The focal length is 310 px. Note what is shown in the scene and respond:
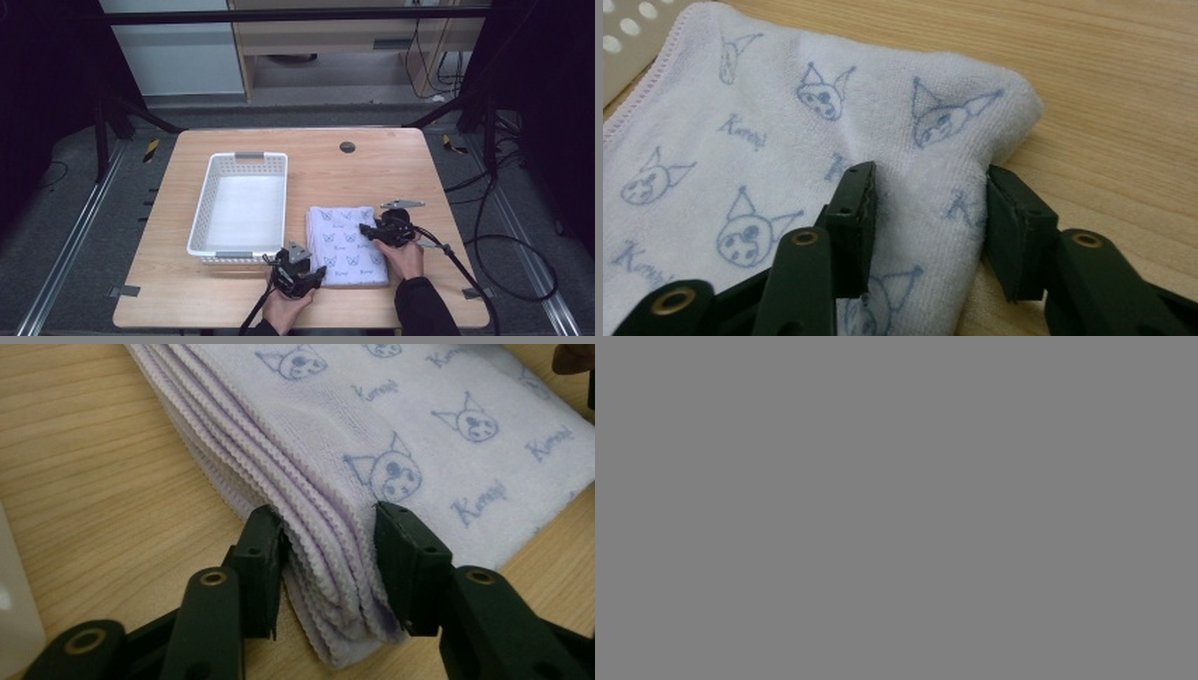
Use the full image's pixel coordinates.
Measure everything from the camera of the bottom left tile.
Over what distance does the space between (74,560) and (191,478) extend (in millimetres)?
48

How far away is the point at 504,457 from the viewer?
0.115 meters

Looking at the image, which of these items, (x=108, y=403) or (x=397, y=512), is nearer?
(x=397, y=512)

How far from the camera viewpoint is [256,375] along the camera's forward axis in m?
0.104

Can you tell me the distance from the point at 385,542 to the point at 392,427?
0.045 metres

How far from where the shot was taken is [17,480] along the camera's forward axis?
10.5 centimetres

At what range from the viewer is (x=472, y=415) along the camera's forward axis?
12.4 centimetres

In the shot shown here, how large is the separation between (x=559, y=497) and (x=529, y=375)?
0.275 ft

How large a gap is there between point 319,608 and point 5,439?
0.421 ft

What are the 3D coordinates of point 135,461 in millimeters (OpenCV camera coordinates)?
(-63, -19, 118)

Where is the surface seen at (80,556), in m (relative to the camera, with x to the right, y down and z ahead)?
(-0.071, 0.014, 0.098)

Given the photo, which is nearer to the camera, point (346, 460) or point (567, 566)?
point (346, 460)

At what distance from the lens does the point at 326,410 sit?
0.338 feet

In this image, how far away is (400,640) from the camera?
0.319 ft

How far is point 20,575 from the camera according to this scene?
86mm

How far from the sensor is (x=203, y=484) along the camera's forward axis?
11.9 cm
